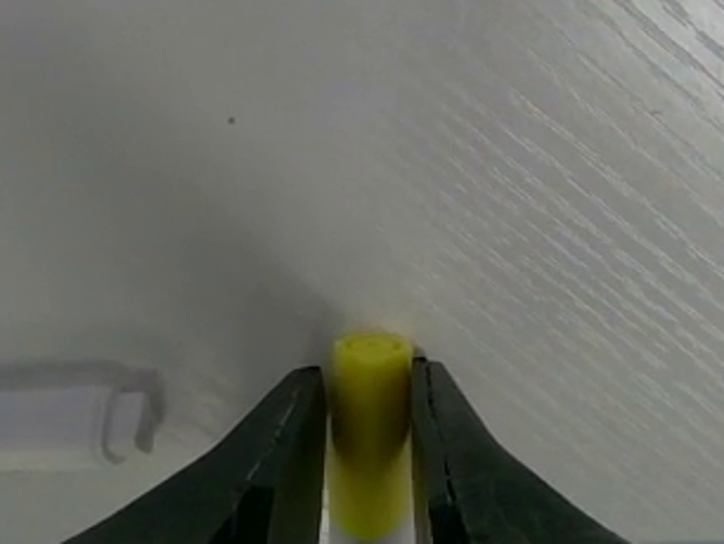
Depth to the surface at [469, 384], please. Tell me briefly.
Approximately 14.8 cm.
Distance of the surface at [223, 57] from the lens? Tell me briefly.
13.5 cm from the camera.
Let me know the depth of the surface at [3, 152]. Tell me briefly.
Estimated at 14.1 cm.
